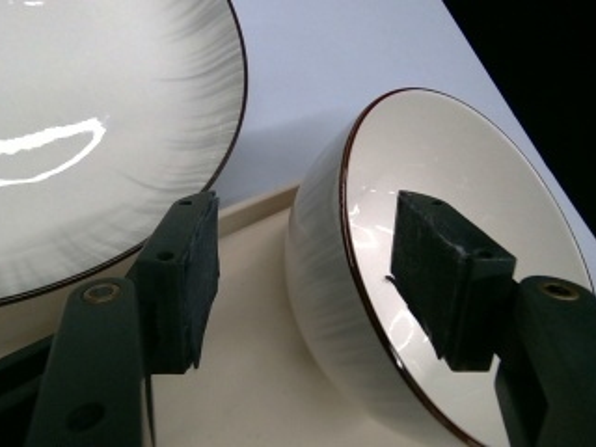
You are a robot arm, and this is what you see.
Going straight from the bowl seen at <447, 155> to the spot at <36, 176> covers 6 inches.
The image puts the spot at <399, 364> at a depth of 3 inches.
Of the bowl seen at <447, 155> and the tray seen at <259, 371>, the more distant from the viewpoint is the bowl.
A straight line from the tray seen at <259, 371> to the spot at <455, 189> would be 4 inches long.
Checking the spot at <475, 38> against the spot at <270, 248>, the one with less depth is the spot at <270, 248>.
